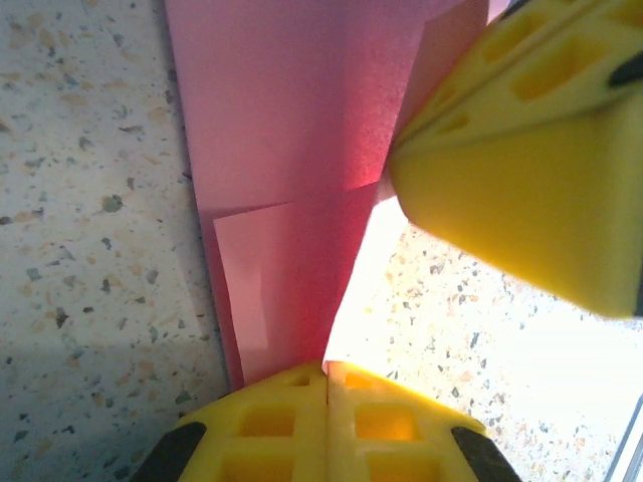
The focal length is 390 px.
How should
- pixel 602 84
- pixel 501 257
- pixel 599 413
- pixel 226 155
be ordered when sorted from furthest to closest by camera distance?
pixel 599 413 → pixel 226 155 → pixel 501 257 → pixel 602 84

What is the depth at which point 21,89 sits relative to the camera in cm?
7.0

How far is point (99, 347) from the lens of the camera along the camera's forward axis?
7.4 centimetres

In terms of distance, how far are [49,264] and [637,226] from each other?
9.1cm

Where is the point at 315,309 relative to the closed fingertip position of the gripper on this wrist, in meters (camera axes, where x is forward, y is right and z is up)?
(0.001, -0.003, 0.018)

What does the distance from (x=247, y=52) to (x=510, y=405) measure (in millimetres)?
137

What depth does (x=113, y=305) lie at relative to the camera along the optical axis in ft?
0.247

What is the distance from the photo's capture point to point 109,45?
7.7 cm

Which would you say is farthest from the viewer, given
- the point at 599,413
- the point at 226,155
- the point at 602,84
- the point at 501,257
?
the point at 599,413

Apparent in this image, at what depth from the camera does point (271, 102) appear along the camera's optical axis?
0.092 metres

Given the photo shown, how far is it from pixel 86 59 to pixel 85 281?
0.043 meters

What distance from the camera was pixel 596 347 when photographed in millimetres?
164

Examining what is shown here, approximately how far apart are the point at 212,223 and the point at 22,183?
0.034m

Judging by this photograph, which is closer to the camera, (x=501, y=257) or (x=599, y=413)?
(x=501, y=257)

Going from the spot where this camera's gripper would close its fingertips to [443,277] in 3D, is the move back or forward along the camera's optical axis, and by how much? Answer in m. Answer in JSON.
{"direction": "forward", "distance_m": 0.027}

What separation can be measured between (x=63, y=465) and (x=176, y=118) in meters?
0.069

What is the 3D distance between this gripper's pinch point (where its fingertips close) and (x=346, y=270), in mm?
28

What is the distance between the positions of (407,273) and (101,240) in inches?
3.07

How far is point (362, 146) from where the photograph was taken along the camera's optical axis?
0.104 m

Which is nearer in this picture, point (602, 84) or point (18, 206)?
point (602, 84)

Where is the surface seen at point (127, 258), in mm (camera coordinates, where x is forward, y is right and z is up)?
(77, -38, -4)

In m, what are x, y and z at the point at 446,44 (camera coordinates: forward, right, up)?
(0.080, 0.026, 0.040)

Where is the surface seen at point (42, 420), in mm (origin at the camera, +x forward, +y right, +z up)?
(69, -49, -32)

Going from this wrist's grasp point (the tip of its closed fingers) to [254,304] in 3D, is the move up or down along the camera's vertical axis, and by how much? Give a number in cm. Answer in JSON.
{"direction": "up", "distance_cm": 2.0}

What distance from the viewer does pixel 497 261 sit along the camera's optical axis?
0.211ft

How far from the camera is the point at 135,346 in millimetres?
77

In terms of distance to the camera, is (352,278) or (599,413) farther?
(599,413)
